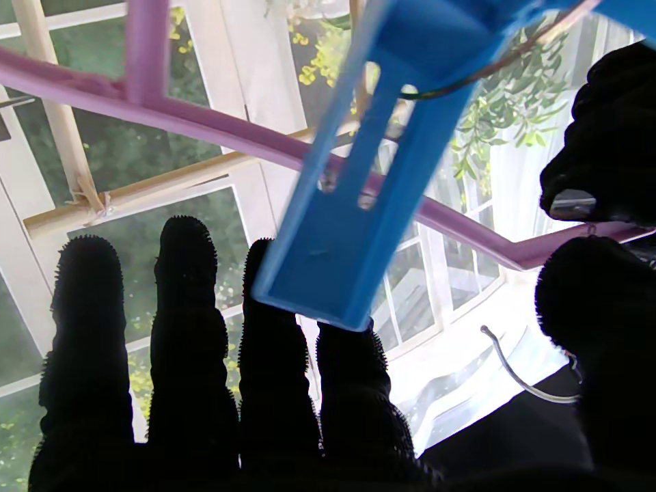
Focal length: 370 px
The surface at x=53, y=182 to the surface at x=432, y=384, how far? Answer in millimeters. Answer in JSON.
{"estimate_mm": 750}
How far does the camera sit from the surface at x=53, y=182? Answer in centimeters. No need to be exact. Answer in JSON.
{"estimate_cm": 42}
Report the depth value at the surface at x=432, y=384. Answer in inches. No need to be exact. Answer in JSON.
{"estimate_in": 31}
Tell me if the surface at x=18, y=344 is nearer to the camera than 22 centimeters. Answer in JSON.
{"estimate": false}
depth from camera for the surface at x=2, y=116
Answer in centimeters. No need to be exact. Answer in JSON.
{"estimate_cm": 38}
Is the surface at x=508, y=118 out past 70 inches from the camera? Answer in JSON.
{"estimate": false}
